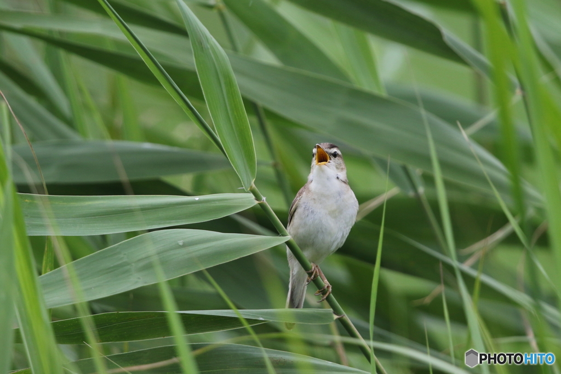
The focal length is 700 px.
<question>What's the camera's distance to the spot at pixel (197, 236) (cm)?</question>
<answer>40.7</answer>
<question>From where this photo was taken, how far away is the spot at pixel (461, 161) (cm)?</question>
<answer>54.8</answer>
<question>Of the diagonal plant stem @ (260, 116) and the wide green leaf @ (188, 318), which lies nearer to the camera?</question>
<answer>wide green leaf</answer>
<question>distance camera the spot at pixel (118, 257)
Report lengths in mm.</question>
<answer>396</answer>
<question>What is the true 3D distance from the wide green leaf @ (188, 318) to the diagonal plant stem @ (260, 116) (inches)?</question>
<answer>8.2</answer>
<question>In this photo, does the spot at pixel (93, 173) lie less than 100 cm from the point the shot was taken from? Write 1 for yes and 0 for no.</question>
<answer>1</answer>
